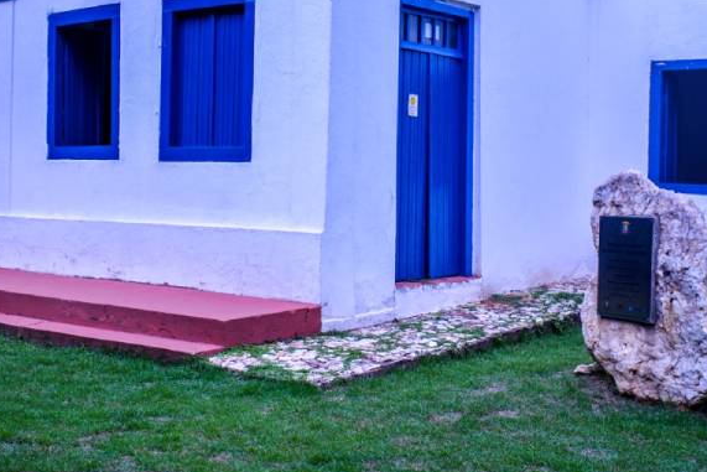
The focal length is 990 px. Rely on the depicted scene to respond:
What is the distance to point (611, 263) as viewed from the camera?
5.87 m

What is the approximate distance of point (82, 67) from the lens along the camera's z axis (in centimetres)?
958

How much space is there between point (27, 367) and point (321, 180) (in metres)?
2.42

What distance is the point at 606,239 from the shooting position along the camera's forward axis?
19.5ft

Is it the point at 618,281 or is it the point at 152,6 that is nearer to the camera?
the point at 618,281

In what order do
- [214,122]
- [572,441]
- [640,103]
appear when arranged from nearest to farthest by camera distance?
[572,441] → [214,122] → [640,103]

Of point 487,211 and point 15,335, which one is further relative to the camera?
point 487,211

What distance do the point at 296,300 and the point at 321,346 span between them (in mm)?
670

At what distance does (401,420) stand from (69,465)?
175cm

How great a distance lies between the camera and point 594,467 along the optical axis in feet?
15.5

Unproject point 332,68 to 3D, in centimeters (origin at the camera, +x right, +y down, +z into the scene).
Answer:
(-16, -125, 730)

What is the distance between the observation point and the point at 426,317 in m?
8.22

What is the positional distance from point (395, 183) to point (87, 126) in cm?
336

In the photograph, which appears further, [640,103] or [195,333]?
[640,103]

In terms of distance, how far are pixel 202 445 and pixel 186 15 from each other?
4626mm

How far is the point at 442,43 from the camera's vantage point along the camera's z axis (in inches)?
342

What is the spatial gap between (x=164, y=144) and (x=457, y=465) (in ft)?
15.5

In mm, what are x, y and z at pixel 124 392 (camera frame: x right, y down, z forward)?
(-1348, 907, 5910)

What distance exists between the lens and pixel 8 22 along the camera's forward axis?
9.92 metres

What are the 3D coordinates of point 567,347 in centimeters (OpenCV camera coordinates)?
(158, 81, 745)

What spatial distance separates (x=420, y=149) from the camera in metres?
8.57

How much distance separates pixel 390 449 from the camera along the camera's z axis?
16.1 feet

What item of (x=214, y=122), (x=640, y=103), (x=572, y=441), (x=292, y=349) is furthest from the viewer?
(x=640, y=103)
